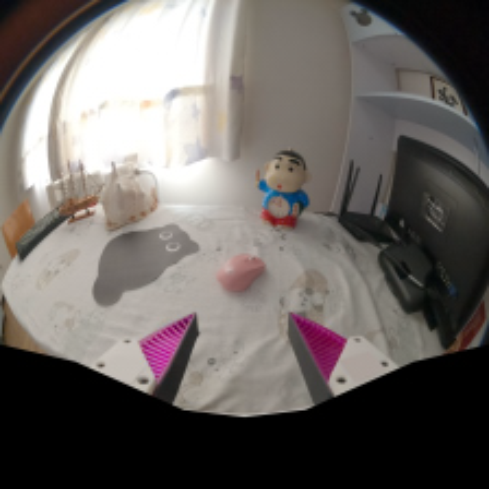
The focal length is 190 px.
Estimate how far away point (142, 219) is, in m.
0.545
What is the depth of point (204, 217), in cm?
58.3
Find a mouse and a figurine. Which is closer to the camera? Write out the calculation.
Mouse: at (241, 271), depth ≈ 36.1 cm
Figurine: at (284, 201), depth ≈ 51.3 cm
Comparison: 36.1 < 51.3
Answer: mouse
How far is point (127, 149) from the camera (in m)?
0.712
